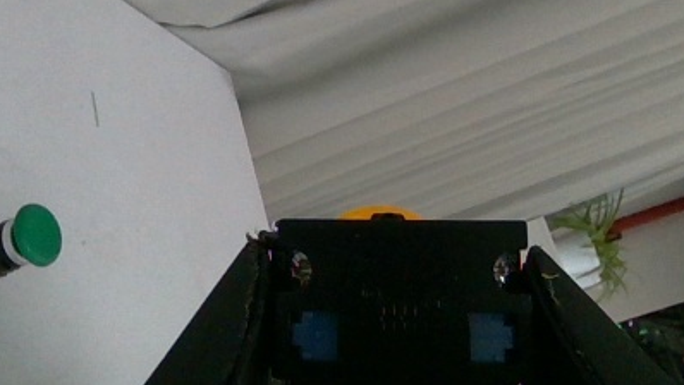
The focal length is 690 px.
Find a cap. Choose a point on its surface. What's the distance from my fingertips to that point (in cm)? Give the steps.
Where the fingertips would meet: at (384, 242), depth ≈ 10.2 cm
Cap: at (38, 239), depth ≈ 40.0 cm
Forward = object depth - fingertip depth = 40.0 - 10.2 = 29.8 cm
Right of the fingertips ≈ -17.6 cm
Down from the fingertips ≈ 6.1 cm
Distance = √(forward² + right² + down²) = √(29.8² + (-17.6)² + 6.1²) = 35.1 cm
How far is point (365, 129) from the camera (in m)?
1.22
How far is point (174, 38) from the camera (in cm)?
91.4
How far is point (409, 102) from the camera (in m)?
1.17
